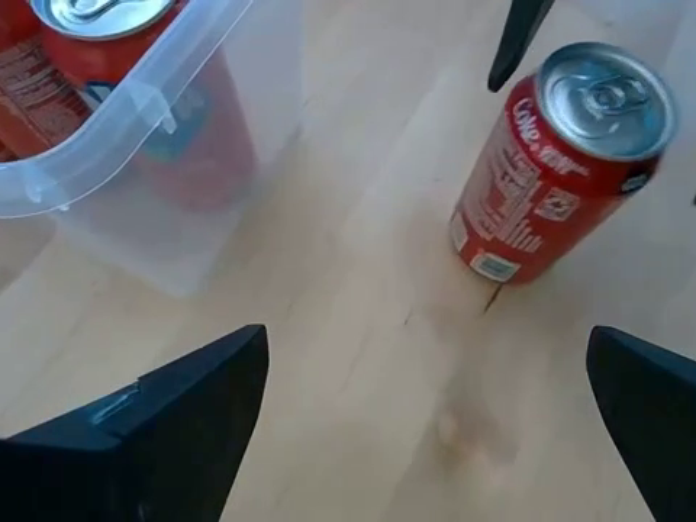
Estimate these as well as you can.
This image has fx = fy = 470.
[request] the red can near (583,132) broader than 0.041 metres
1. No 2. Yes
[reply] 2.
[request] What is the maximum extent of the red can near (583,132)?
1. 0.120 metres 2. 0.177 metres
[reply] 1.
